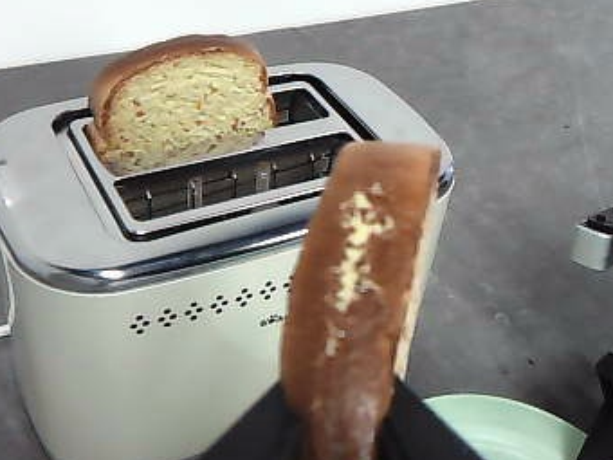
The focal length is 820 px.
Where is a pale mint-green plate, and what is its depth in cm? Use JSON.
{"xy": [527, 442], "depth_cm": 52.8}
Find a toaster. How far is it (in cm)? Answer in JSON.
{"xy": [146, 280], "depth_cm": 37.8}
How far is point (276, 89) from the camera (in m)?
0.506
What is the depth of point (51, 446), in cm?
47.0
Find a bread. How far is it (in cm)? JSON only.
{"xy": [177, 100], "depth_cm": 45.0}
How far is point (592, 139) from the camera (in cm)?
86.0
